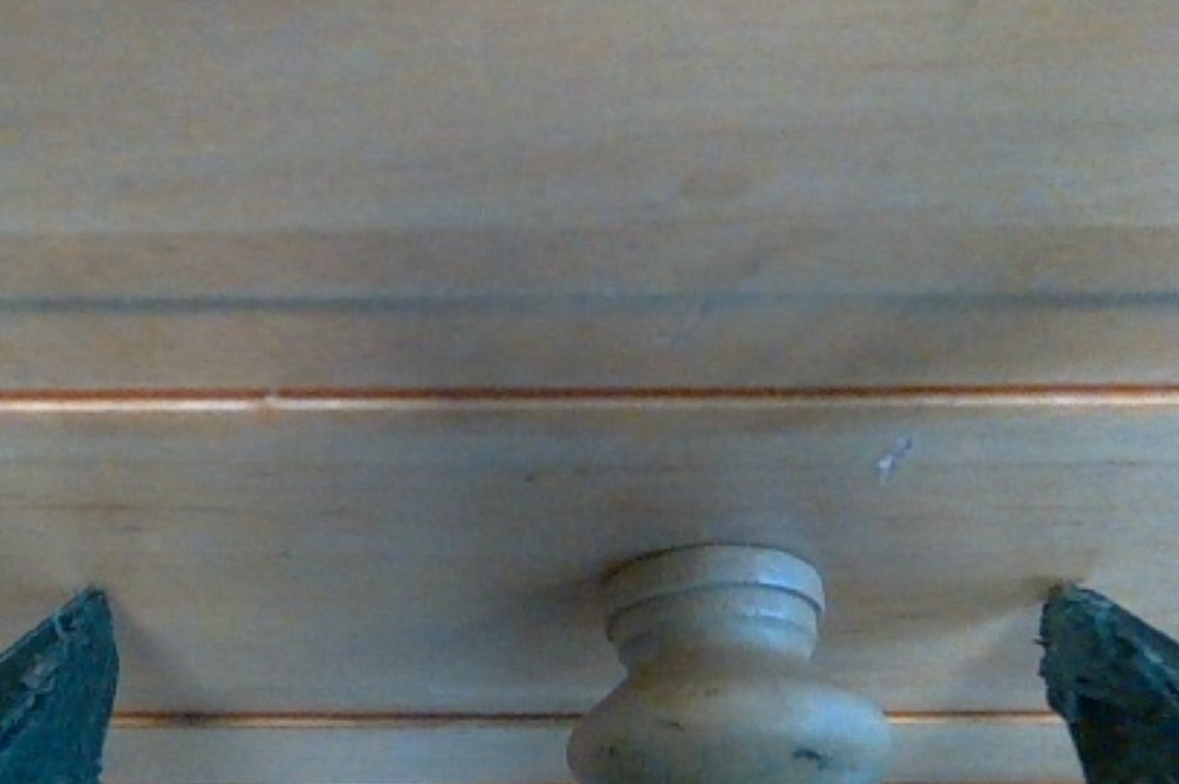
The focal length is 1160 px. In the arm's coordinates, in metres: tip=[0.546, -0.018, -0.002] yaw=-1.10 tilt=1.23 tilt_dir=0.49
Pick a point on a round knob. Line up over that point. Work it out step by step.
Round knob: pixel (721, 744)
Where the gripper would land: (559, 612)
Error right in the image ≈ 0.011 m
Error up in the image ≈ -0.016 m
Image right, in the arm's axes = (cos(yaw), sin(yaw)) = (cos(-1.10), sin(-1.10)) = (0.454, -0.891)
Image up, in the arm's axes = (-sin(yaw), cos(yaw)) = (0.891, 0.454)
Move = error right × image right + error up × image up = 0.011 × (0.454, -0.891) + (-0.016) × (0.891, 0.454) = (-0.009, -0.017) m
Goal = tip + move = (0.546, -0.018) + (-0.009, -0.017) = (0.537, -0.035) m
Length of the move = √((-0.009)² + (-0.017)²) = 0.019 m
Lined up before moving (within 0.02 m)? 0.019 < 0.02, so yes
